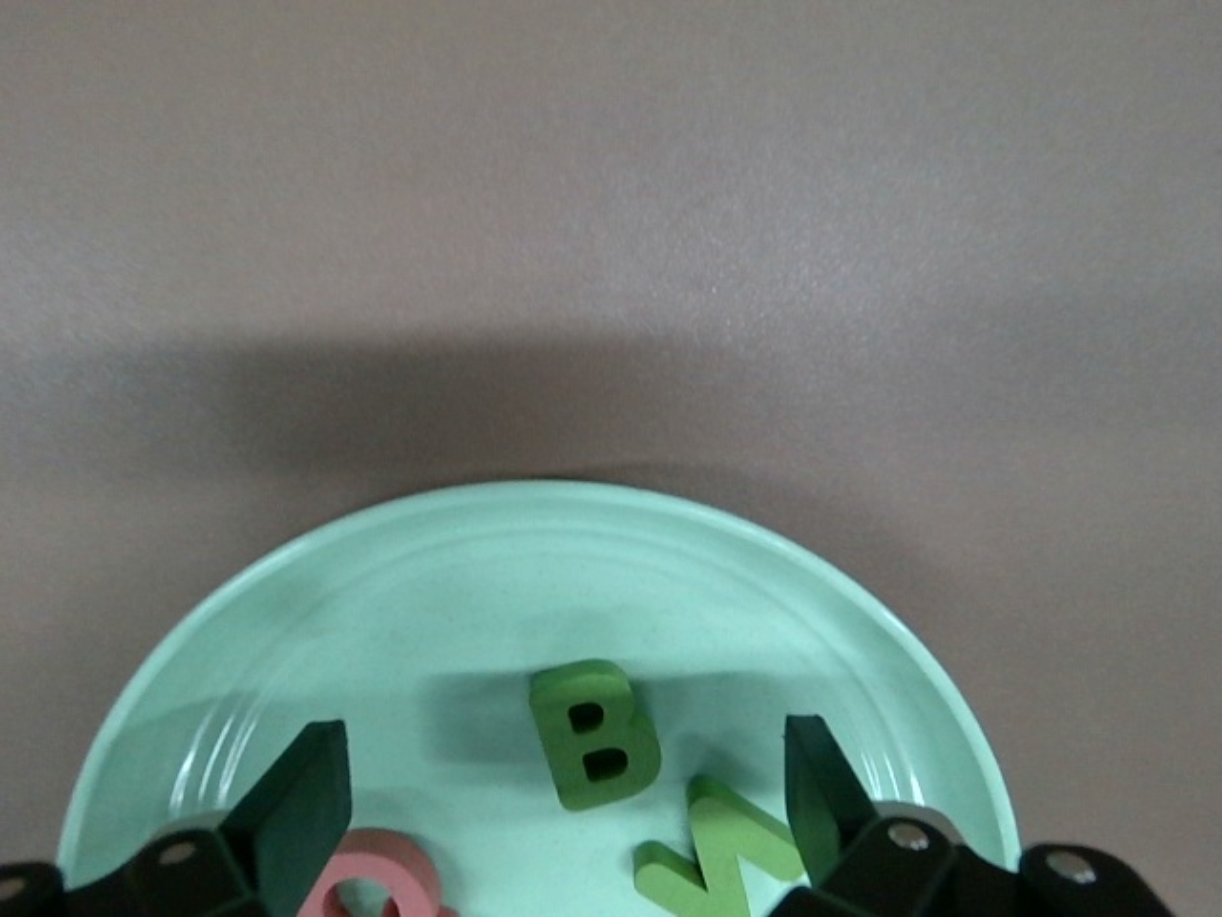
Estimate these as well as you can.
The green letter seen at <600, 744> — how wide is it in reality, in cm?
2.2 centimetres
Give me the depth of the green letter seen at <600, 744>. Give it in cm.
15.9 centimetres
